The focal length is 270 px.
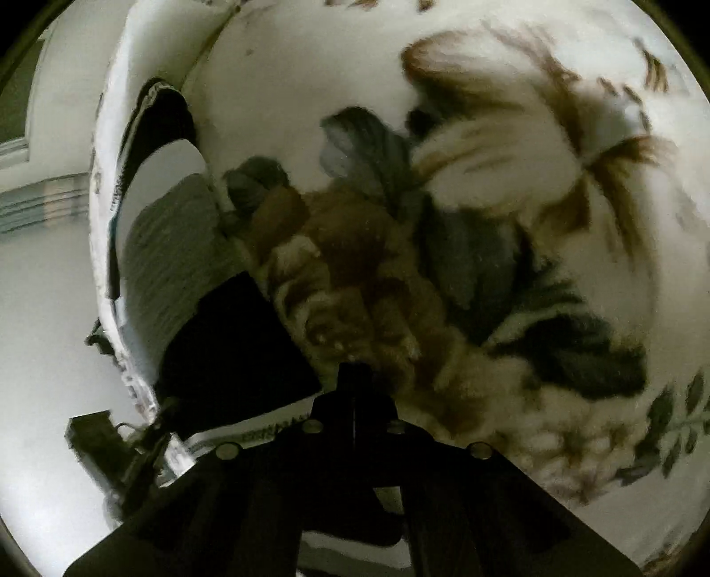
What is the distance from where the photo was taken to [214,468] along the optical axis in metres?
0.061

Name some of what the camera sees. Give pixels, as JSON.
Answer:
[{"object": "garment", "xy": [186, 275]}]

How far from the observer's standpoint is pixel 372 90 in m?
0.119

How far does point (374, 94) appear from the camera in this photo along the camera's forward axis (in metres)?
0.119
